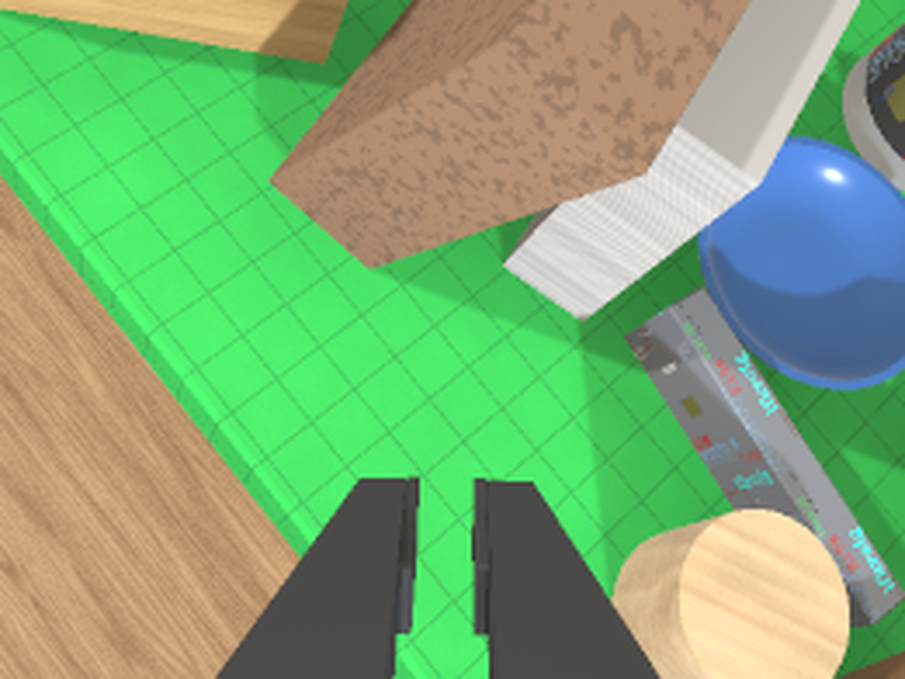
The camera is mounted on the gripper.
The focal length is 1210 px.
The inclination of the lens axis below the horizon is 68 deg.
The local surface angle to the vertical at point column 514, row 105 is 0 deg.
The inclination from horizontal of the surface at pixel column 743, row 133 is 0 deg.
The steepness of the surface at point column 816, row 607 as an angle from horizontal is 0 deg.
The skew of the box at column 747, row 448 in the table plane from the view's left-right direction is 57 deg.
